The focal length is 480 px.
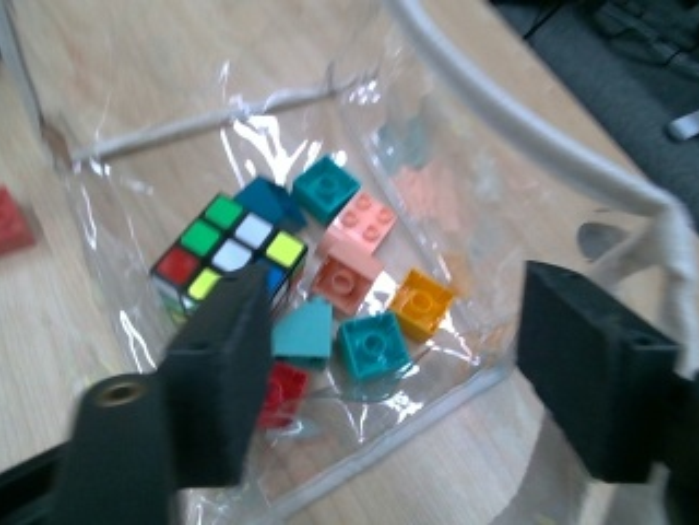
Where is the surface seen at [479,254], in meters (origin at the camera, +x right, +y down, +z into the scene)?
(0.091, -0.005, 0.331)

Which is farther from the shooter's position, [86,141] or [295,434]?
[86,141]

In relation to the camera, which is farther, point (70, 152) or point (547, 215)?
point (547, 215)

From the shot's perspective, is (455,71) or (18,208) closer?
(455,71)

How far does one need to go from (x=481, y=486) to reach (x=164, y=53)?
1.188ft

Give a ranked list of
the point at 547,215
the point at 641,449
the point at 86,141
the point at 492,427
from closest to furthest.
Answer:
the point at 641,449 → the point at 492,427 → the point at 86,141 → the point at 547,215

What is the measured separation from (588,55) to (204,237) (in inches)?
67.47

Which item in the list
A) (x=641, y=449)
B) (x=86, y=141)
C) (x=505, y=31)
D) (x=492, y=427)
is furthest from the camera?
(x=505, y=31)

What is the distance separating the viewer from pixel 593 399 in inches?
2.85

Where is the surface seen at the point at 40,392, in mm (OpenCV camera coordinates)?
(-157, 66, 242)

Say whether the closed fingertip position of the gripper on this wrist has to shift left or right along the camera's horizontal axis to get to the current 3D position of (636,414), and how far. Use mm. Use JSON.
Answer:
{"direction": "right", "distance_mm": 31}

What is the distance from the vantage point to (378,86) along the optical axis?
37.8 cm

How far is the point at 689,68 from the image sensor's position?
1622 mm

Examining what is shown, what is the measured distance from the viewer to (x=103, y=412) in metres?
0.06

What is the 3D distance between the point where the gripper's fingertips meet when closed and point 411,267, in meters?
0.18

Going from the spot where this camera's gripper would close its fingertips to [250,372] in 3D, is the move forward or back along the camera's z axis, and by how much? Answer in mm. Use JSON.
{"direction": "back", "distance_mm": 31}

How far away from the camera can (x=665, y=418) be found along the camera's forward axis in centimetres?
6.8

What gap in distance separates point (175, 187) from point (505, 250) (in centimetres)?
22.8

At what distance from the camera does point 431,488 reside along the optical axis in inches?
10.20

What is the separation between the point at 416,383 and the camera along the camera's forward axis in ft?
0.92

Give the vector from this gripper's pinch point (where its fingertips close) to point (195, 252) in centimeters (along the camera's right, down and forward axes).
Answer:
(-8.4, -1.1, 11.7)

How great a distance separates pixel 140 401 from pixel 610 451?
0.221 ft

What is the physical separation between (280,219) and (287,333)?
0.07m

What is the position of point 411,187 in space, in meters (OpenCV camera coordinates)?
(0.045, -0.055, 0.344)

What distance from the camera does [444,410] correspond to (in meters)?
0.28

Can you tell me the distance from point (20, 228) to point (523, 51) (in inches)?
16.57

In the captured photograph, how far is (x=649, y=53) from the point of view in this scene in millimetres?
1621
